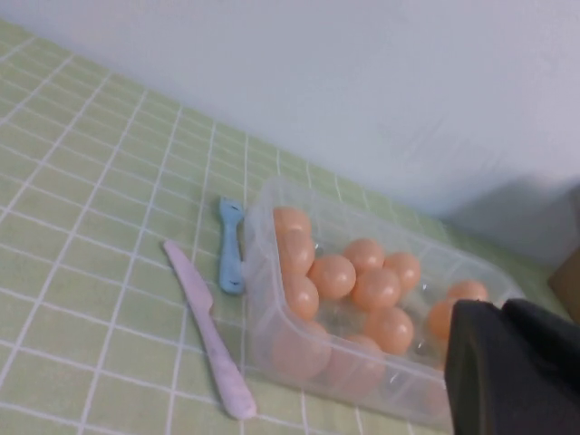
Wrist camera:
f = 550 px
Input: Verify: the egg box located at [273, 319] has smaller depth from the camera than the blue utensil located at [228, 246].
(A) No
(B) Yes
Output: B
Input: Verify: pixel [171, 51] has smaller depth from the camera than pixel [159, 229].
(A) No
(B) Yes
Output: A
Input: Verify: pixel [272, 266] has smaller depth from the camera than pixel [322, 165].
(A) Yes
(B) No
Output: A
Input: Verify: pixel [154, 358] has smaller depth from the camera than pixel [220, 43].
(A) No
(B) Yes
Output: B
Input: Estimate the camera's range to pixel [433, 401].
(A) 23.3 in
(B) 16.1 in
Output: B
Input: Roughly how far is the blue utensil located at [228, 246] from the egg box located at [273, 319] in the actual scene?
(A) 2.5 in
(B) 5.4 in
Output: B
